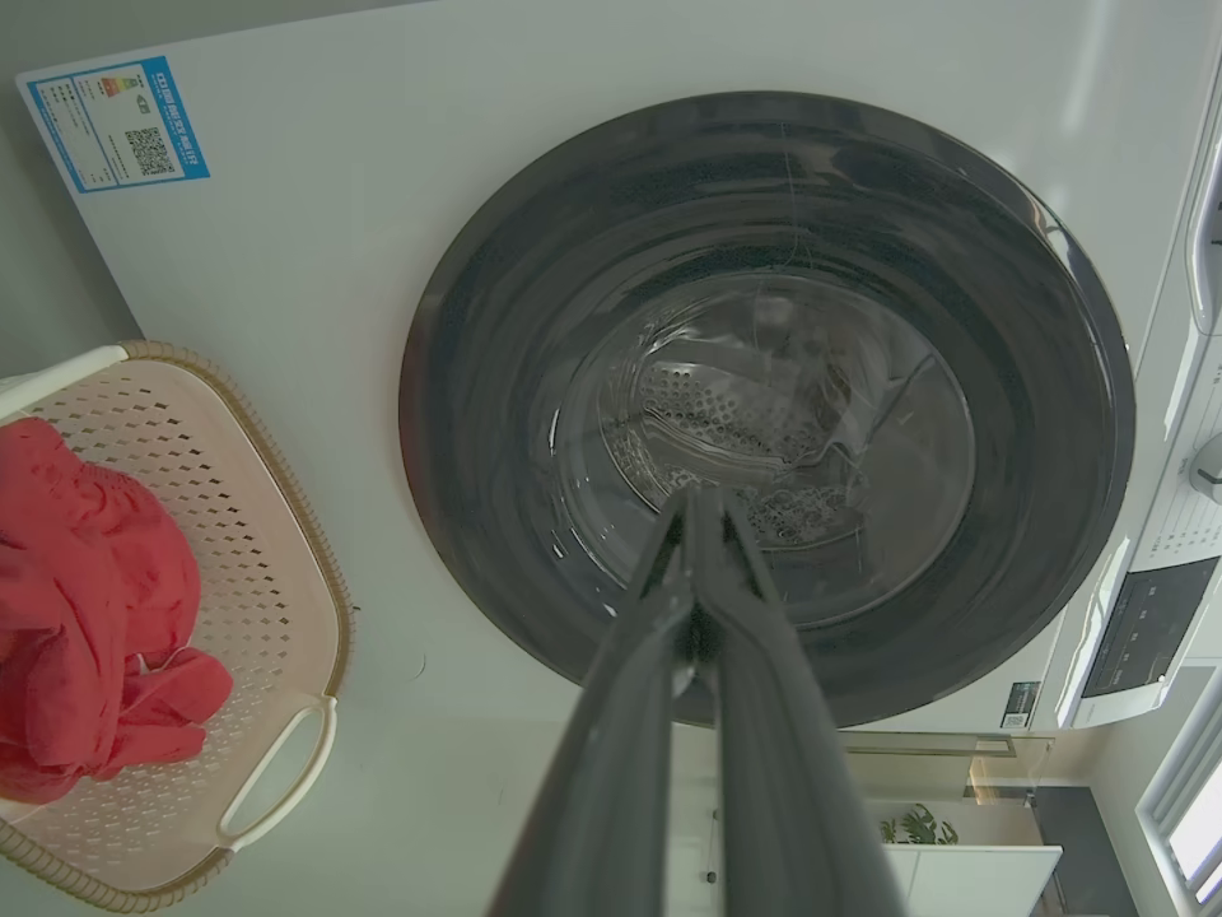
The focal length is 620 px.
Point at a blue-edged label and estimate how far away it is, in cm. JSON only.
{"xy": [110, 106], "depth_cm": 36.1}
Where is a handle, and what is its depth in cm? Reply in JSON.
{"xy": [325, 704], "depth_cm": 47.1}
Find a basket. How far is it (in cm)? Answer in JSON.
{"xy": [133, 838], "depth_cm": 36.6}
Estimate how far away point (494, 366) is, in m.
0.41
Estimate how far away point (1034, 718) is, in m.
0.59
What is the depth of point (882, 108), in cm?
32.7
